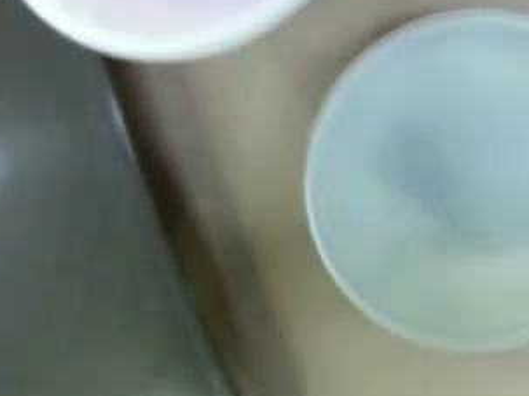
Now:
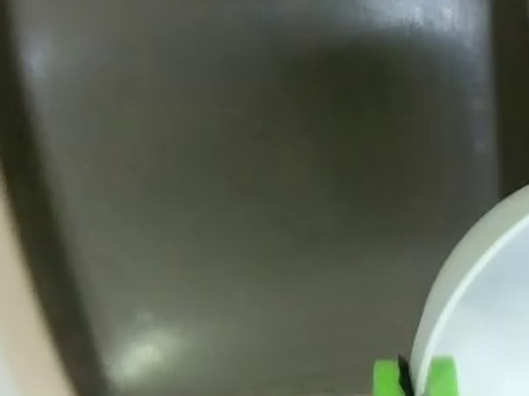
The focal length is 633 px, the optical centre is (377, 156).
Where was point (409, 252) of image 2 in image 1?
[76, 286]
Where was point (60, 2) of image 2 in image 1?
out of view
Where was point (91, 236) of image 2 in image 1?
out of view
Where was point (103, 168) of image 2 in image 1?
out of view
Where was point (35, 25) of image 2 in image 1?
out of view
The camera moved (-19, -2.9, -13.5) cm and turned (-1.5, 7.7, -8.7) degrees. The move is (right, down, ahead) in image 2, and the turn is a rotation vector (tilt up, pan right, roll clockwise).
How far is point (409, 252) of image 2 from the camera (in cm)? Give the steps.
Match in image 1: (76, 286)
Lens distortion: too large to triangulate
Depth by eye ≈ 36.8 cm
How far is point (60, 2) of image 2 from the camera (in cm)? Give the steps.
Match in image 1: out of view, so can't triangulate
Depth by eye ≈ 28.8 cm
